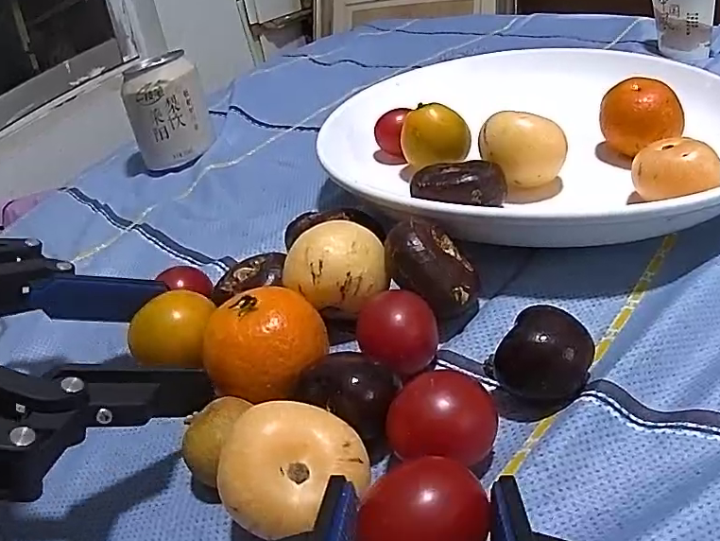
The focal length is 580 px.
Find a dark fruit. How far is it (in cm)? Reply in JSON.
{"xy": [543, 361], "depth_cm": 17.3}
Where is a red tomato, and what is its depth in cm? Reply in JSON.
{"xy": [422, 523], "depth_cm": 11.7}
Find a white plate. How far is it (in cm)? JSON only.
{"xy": [559, 83], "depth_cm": 37.5}
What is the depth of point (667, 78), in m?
0.34
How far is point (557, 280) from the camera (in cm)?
23.5
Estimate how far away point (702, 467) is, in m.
0.15
